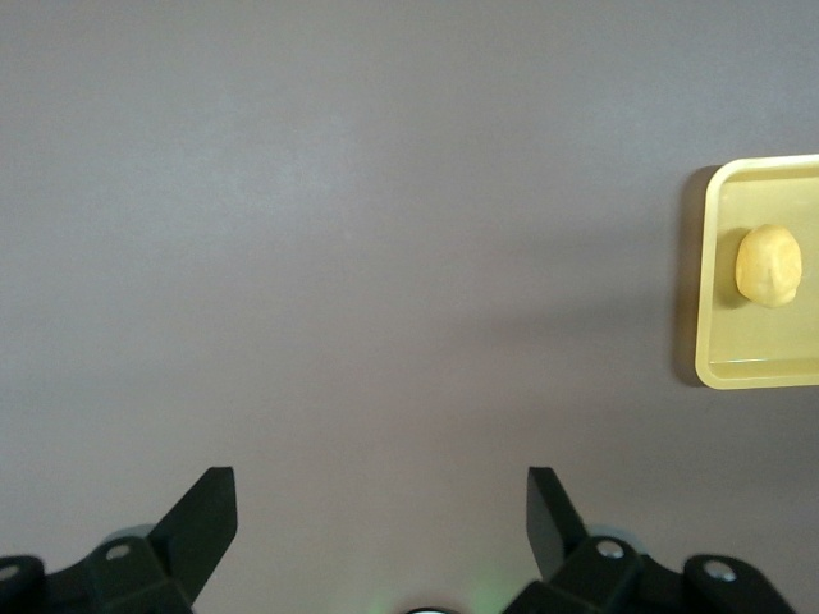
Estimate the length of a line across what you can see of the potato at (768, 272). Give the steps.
Actual size ~ 9.1 cm
Opposite edges: (768, 225), (768, 307)
Size in pixels = 307 - 225 = 82 px
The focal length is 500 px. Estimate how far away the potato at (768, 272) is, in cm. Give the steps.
Depth = focal length * actual size / size in pixels = 500 * 9.1 / 82 = 55.5 cm
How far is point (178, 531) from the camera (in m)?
0.117
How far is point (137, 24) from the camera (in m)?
0.539
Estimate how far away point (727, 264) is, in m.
0.573
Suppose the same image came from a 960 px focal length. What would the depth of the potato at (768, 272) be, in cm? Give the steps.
Depth = focal length * actual size / size in pixels = 960 * 9.1 / 82 = 106.5 cm
